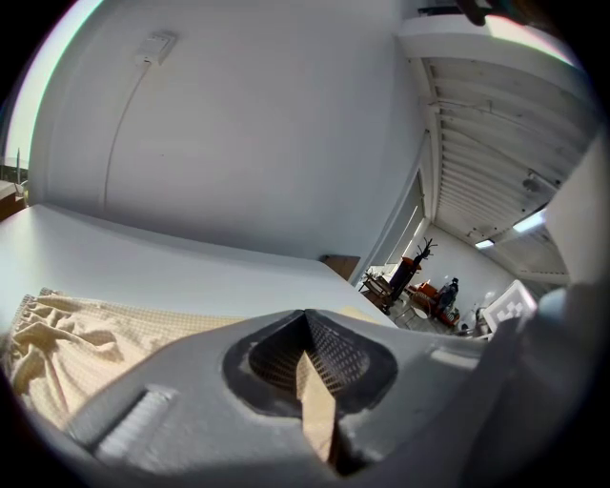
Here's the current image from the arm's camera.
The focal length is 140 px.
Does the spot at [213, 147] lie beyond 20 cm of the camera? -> yes
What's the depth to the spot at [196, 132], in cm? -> 30 cm
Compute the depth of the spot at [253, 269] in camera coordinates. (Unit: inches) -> 15 in
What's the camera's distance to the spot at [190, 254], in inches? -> 12 in
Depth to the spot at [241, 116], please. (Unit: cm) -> 34 cm
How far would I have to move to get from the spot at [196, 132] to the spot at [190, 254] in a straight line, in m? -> 0.35 m
